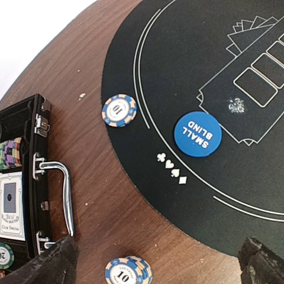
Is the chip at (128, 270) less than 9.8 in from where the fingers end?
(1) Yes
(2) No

1

